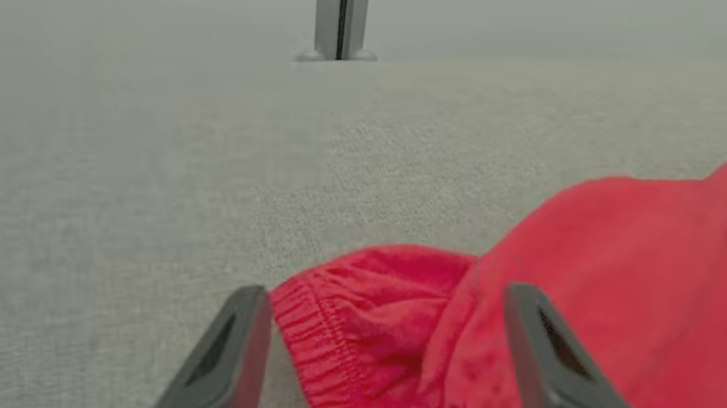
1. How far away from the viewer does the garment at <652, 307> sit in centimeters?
17.9cm
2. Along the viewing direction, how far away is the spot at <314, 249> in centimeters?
26.0cm
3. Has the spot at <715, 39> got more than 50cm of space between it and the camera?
yes
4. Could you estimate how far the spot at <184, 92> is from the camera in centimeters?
37.8cm
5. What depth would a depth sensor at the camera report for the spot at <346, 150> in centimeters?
33.2cm
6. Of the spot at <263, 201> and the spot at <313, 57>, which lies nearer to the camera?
the spot at <263, 201>
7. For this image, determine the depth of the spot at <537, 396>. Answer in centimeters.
8.2cm
